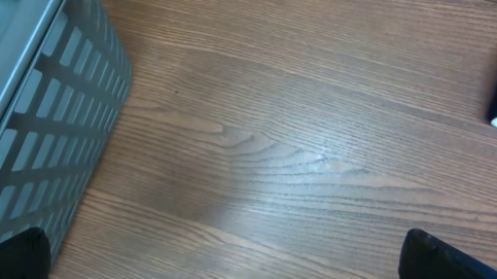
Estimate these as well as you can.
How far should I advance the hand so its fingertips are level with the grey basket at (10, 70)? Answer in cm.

Roughly 7.6 centimetres.

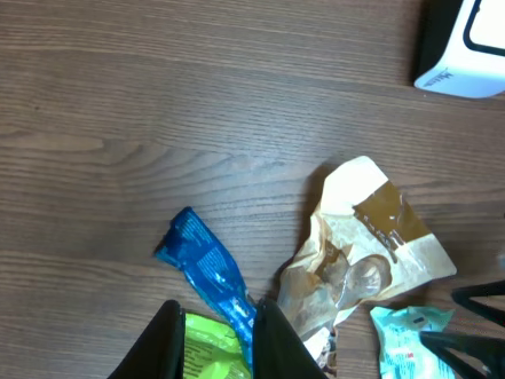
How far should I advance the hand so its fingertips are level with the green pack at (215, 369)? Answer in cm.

Roughly 16.9 centimetres.

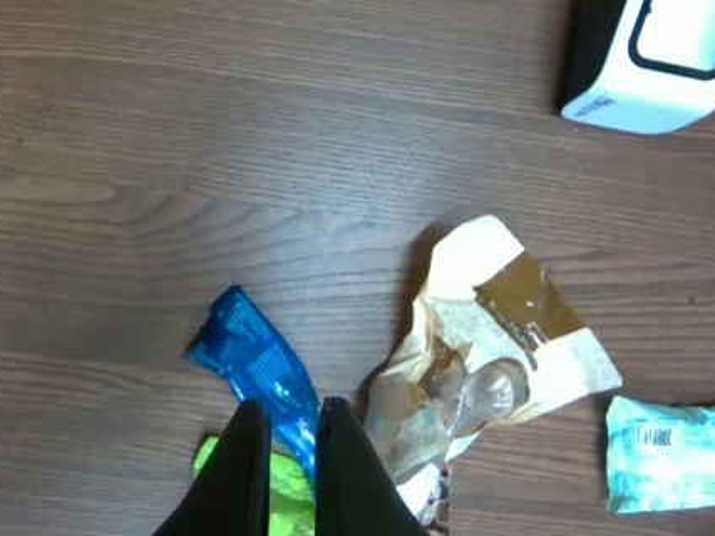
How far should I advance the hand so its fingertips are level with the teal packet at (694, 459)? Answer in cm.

Roughly 20.1 centimetres.

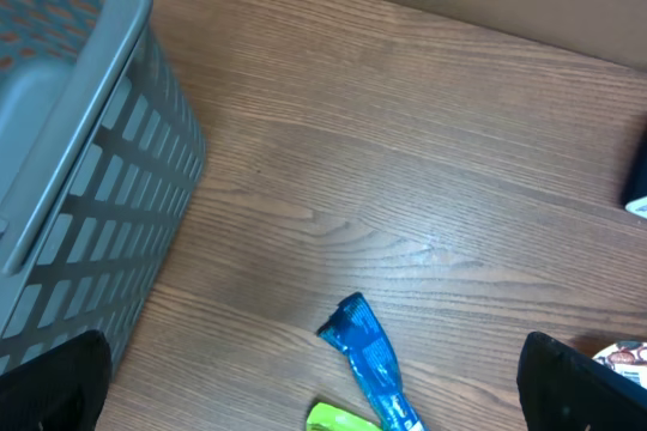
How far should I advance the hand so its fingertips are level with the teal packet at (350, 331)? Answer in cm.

Roughly 22.2 centimetres.

